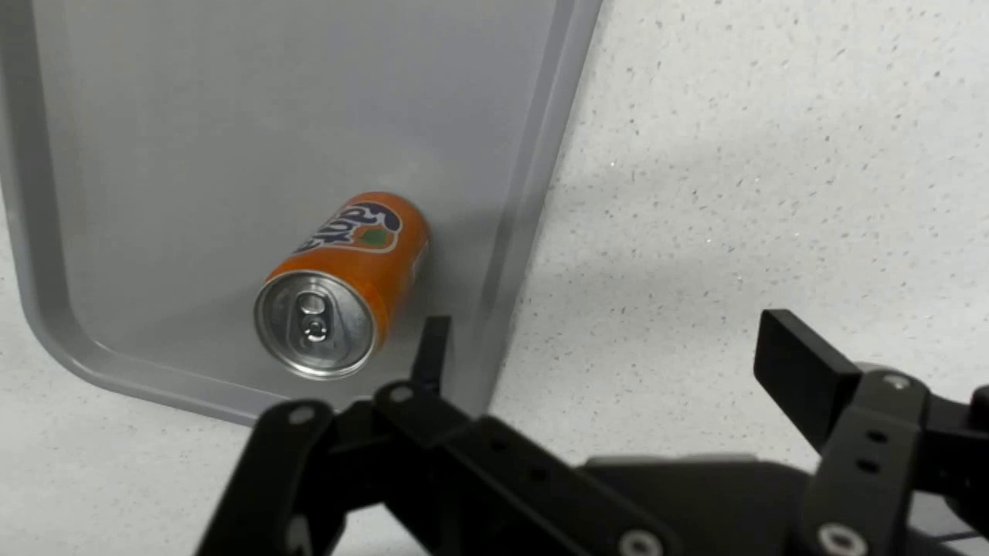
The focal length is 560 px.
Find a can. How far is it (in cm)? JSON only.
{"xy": [331, 296], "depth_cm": 23.2}
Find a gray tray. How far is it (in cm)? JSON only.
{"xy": [228, 113], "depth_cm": 31.0}
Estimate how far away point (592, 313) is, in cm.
34.3
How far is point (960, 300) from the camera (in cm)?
31.5
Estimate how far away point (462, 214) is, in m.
0.321
